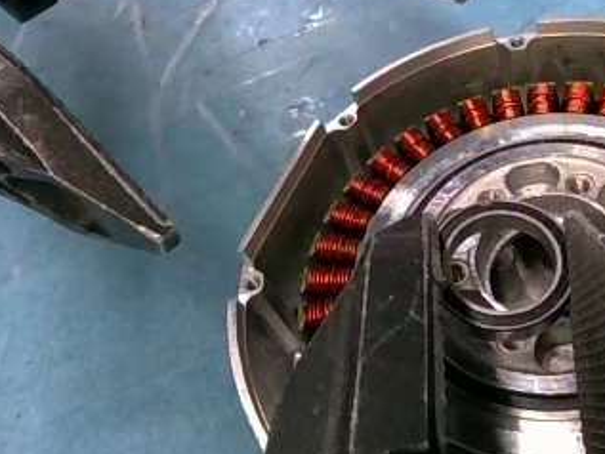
depth from camera for the hub located at <504, 252>
[centimetres]
=> About 10.5 centimetres
Estimate how far from the lens point <100, 268> is. [centimetres]
=> About 17.1 centimetres
What is the depth value of point <334, 233>? [centimetres]
=> About 12.0 centimetres
Need depth of point <502, 195> from the camera. [centimetres]
=> About 11.1 centimetres
Range to point <123, 94>? [centimetres]
=> About 20.9 centimetres
Depth reading at point <294, 374>? [centimetres]
=> About 7.3 centimetres
